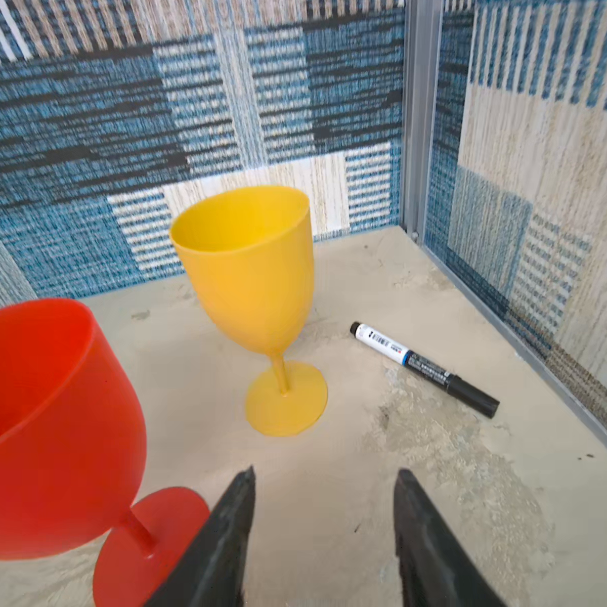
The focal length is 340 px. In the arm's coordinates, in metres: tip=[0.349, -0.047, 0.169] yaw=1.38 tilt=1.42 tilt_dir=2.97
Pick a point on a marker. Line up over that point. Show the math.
Marker: pixel (422, 368)
Going straight down, the gripper lands: below the image
Gap right in the image: about 0.073 m
Gap up in the image: about 0.164 m
Image right, in the arm's axes = (cos(yaw), sin(yaw)) = (cos(1.38), sin(1.38)) = (0.190, 0.982)
Image up, in the arm's axes = (-sin(yaw), cos(yaw)) = (-0.982, 0.190)
Move = gap right * image right + gap up * image up = 0.073 * (0.190, 0.982) + 0.164 * (-0.982, 0.190) = (-0.147, 0.103) m
Target = tip + move = (0.349, -0.047) + (-0.147, 0.103) = (0.202, 0.056) m
Length of the move = sqrt((-0.147)^2 + 0.103^2) = 0.179 m
Lined up to begin with (within 0.02 m)? 0.179 >= 0.02, so no
